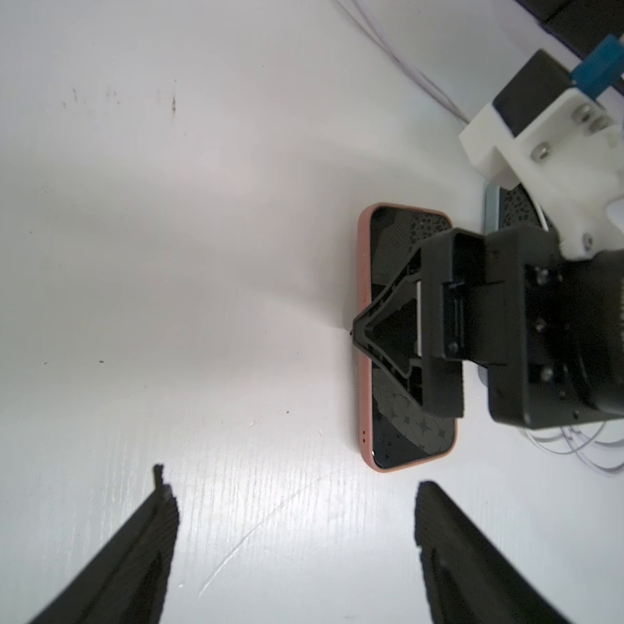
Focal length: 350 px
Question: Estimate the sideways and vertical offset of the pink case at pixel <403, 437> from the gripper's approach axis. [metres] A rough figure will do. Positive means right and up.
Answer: (0.06, -0.08)

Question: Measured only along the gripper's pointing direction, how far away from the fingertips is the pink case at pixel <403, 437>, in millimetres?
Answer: 94

